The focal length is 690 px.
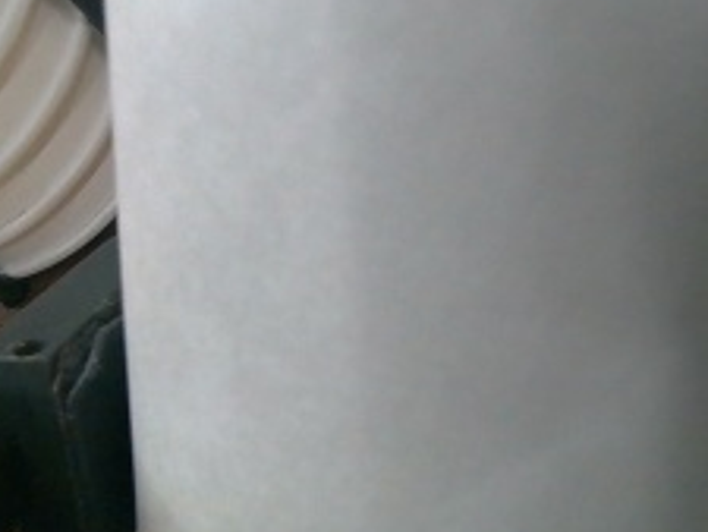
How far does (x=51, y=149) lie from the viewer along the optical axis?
0.161 meters

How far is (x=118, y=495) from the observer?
78mm

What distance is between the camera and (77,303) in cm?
8.2

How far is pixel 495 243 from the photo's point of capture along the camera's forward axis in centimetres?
4.7

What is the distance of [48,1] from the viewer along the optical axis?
0.154 metres

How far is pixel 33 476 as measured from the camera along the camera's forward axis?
0.077 metres
